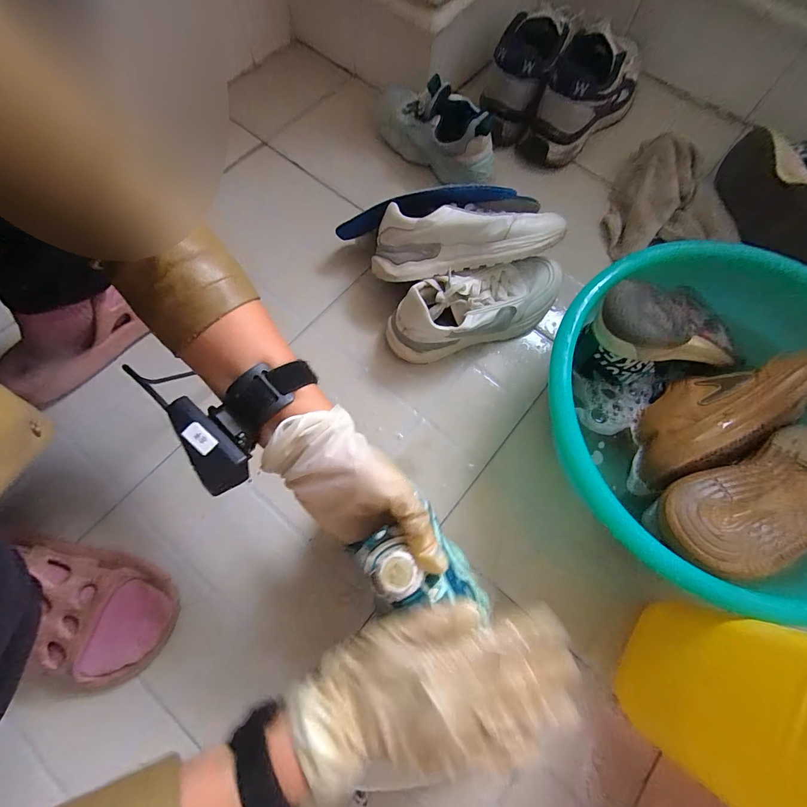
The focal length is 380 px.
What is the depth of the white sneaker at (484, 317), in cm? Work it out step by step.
Edges: (384, 332), (562, 280)
Real size parallel to the image plane ≈ 24.2 cm
Size in pixels = √((562 - 384)² + (332 - 280)²) = 185 px
Depth = focal length · real size / size in pixels = 380 · 24.2 / 185 = 49.7 cm
